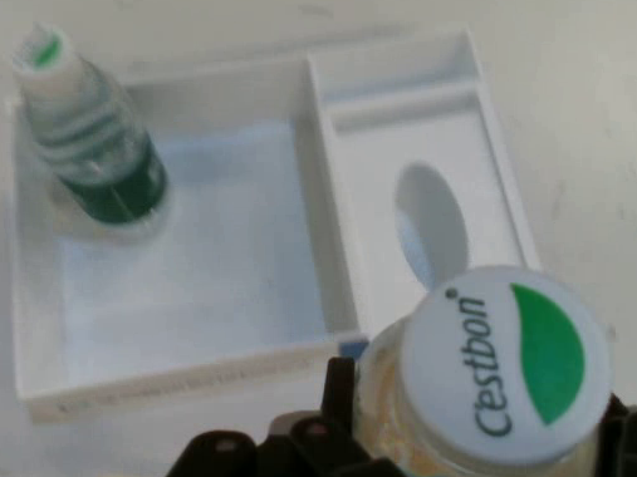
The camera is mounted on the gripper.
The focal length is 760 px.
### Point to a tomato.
Not in frame.

